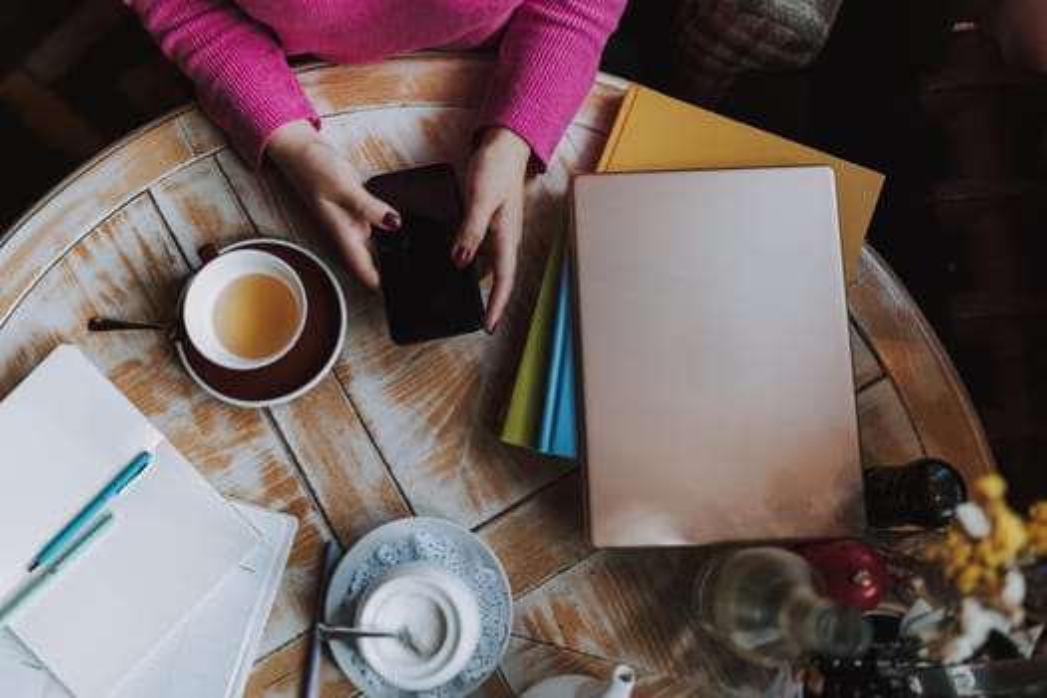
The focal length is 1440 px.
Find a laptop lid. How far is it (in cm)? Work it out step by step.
Pixel: (712, 357)
Edges: (693, 170), (732, 537)
Apparent size = √((732 − 693)² + (537 − 170)²) = 369 px
Actual size ≈ 29.4 cm
Depth = focal length × actual size / apparent size = 1440 × 29.4 / 369 = 114.7 cm
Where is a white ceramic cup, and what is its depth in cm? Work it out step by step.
Pixel: (244, 310)
Edges: (188, 336), (302, 284)
Apparent size = √((302 − 188)² + (336 − 284)²) = 125 px
Actual size ≈ 10.0 cm
Depth = focal length × actual size / apparent size = 1440 × 10.0 / 125 = 115.2 cm
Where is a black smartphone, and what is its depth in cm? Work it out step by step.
Pixel: (423, 258)
Edges: (413, 168), (435, 338)
Apparent size = √((435 − 413)² + (338 − 168)²) = 171 px
Actual size ≈ 13.8 cm
Depth = focal length × actual size / apparent size = 1440 × 13.8 / 171 = 116.2 cm
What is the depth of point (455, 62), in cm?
123.6
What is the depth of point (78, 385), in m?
1.111
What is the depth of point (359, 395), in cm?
116.9
